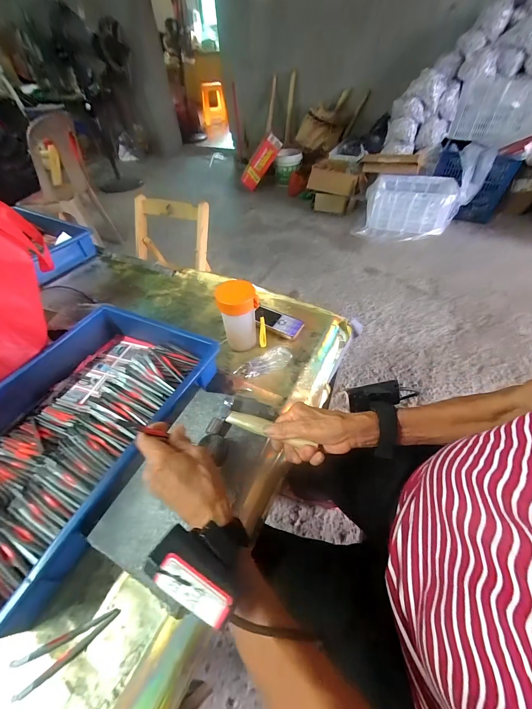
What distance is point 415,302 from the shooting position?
57.62 inches

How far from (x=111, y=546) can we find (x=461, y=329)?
5.044 ft

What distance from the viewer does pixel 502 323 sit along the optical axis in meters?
1.334

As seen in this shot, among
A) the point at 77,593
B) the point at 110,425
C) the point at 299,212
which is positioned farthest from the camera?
the point at 299,212

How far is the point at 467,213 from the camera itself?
192.3 cm

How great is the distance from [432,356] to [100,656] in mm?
1339

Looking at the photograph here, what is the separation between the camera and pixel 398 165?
1972mm

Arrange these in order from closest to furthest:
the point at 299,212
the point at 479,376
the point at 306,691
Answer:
the point at 306,691 → the point at 479,376 → the point at 299,212

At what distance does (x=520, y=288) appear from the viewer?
1.485 m

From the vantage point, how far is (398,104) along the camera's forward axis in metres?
1.945

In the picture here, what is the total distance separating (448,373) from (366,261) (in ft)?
3.016

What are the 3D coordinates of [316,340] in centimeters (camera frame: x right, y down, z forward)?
(10.7, -3.1, 58.6)

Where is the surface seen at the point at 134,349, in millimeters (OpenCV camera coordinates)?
(-273, -10, 576)

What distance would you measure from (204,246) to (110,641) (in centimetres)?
113.3

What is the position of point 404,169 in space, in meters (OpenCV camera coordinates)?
(0.987, -1.315, 1.975)

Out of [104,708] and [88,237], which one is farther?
[88,237]

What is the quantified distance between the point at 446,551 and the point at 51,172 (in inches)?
84.83

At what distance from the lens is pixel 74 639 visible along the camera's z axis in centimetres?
29.8

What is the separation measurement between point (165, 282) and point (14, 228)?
0.305 meters

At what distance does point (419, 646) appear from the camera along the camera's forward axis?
23.6 centimetres

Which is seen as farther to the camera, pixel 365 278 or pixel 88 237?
pixel 365 278

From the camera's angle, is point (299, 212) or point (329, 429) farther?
point (299, 212)

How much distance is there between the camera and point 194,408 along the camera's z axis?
0.422m
